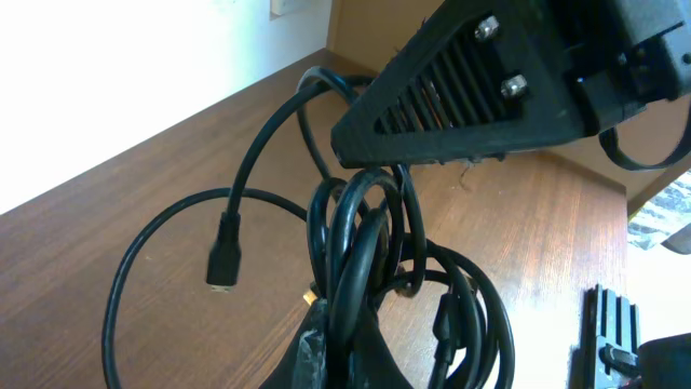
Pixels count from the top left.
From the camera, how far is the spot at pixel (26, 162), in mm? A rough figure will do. 457 mm
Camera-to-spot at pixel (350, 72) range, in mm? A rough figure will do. 900 mm
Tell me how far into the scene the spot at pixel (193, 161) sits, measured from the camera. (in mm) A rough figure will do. 588 mm
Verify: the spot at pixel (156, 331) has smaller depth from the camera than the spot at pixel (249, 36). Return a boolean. true
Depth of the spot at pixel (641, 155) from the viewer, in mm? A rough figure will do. 719 mm
